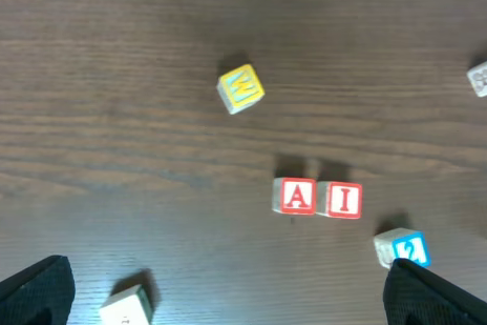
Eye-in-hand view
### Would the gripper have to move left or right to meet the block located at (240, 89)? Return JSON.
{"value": "right"}

